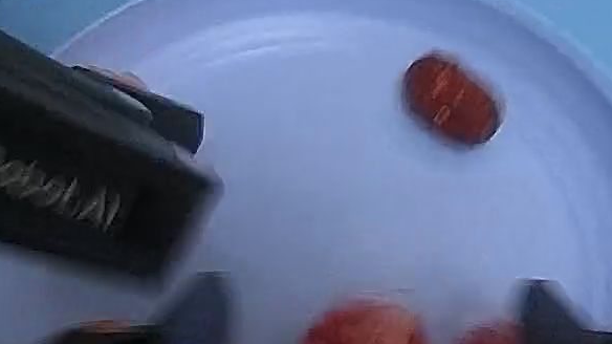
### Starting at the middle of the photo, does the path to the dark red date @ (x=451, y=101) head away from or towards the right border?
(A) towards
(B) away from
(A)

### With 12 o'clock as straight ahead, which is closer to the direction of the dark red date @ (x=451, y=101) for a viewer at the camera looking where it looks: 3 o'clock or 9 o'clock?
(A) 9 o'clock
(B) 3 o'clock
(B)

